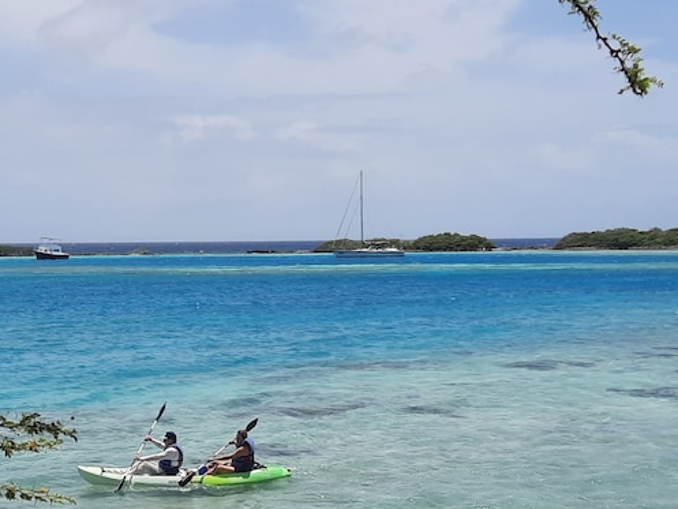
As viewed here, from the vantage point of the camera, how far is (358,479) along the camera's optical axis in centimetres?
1800

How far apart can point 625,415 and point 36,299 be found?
5607 cm

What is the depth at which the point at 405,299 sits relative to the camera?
71.2 metres

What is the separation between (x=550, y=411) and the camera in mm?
24971

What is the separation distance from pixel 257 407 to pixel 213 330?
21.5 metres

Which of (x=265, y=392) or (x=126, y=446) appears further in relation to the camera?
(x=265, y=392)

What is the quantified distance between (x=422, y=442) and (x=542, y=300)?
47.7m

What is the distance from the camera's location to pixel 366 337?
44.1 metres

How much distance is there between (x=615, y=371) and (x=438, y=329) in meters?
16.0

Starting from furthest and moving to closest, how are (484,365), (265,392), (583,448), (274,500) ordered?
(484,365) > (265,392) > (583,448) > (274,500)

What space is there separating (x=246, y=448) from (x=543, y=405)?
10388 mm

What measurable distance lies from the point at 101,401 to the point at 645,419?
13.4m

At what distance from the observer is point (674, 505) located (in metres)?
16.2

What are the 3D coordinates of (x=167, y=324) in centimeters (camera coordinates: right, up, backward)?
(-839, -340, -5124)

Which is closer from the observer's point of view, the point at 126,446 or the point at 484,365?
the point at 126,446

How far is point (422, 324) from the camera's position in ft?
167

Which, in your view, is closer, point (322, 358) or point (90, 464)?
point (90, 464)

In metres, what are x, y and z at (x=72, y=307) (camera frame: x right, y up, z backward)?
(-16.19, -3.24, -63.68)

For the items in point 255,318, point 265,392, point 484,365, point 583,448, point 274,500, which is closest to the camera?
point 274,500

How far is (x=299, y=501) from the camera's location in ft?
54.6

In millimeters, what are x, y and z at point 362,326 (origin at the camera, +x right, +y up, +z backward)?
(1054, -3397, -49657)

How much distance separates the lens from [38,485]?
57.7 ft

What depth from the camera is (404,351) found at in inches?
1526
